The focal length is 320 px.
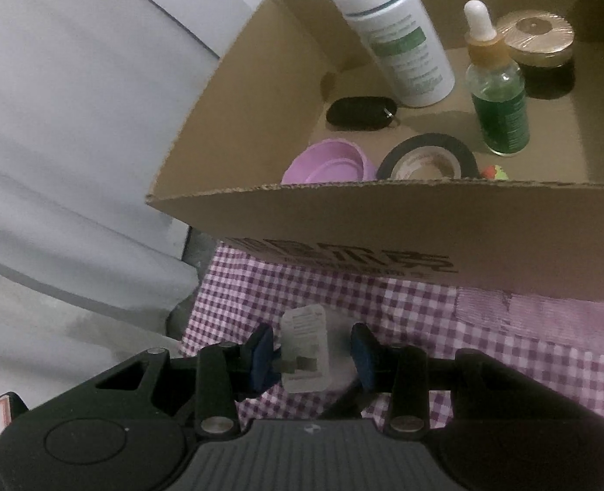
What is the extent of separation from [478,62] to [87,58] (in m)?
1.05

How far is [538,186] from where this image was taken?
2.13 inches

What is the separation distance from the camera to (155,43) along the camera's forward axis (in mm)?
832

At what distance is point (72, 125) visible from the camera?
73.9cm

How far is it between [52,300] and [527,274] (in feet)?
2.94

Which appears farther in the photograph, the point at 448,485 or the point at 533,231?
the point at 533,231

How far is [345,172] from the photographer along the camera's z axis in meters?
0.21

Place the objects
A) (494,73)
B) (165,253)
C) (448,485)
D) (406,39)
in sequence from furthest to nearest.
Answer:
(165,253)
(406,39)
(494,73)
(448,485)

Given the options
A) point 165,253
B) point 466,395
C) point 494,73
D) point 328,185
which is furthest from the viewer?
point 165,253

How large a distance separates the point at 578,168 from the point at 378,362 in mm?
158

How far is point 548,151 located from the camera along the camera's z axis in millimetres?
143

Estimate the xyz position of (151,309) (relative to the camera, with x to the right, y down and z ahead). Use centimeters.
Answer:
(-50.7, 21.3, 99.6)

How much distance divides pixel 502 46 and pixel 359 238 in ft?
0.35

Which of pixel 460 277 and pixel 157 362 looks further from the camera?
pixel 460 277

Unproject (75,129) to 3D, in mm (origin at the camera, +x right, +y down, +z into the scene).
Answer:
(-675, -344, 747)

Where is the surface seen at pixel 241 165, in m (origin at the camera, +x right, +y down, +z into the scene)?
(-0.042, -0.055, 0.216)

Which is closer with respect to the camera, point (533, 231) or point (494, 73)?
point (533, 231)

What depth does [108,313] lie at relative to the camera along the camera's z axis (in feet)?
2.91

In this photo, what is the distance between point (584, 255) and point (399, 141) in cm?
15.9

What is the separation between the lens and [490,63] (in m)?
0.11

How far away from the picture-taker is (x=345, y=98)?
0.24 metres

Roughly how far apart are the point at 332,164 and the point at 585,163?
6.55 inches

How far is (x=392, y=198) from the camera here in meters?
0.08
